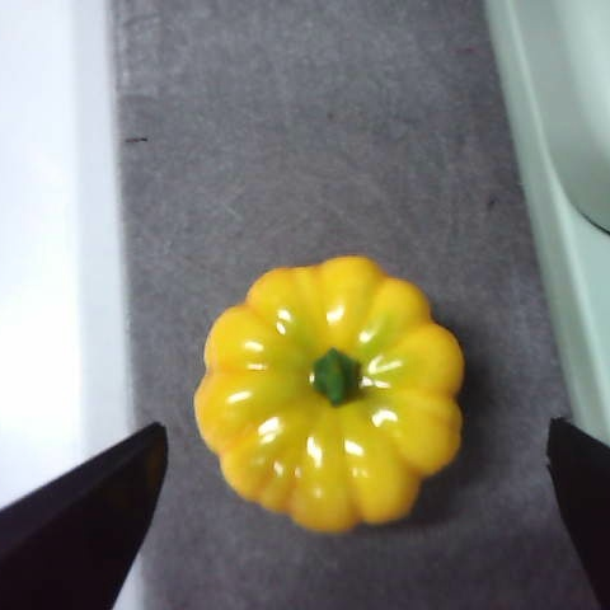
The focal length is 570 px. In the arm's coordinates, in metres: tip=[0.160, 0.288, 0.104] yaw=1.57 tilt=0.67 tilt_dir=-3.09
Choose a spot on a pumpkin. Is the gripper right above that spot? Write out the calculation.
Pumpkin: at (331, 393)
Going straight down, the gripper lands at: (363, 447)
Error right in the image ≈ -0.009 m
Error up in the image ≈ 0.014 m
Image right, in the arm's axes = (cos(yaw), sin(yaw)) = (cos(1.57), sin(1.57)) = (0.001, 1.000)
Image up, in the arm's axes = (-sin(yaw), cos(yaw)) = (-1.000, 0.001)
Move = error right × image right + error up × image up = -0.009 × (0.001, 1.000) + 0.014 × (-1.000, 0.001) = (-0.014, -0.009) m
Goal = tip + move = (0.160, 0.288) + (-0.014, -0.009) = (0.146, 0.279) m
Length of the move = √((-0.014)² + (-0.009)²) = 0.017 m
Lined up (within 0.02 m)? 0.017 < 0.02, so yes
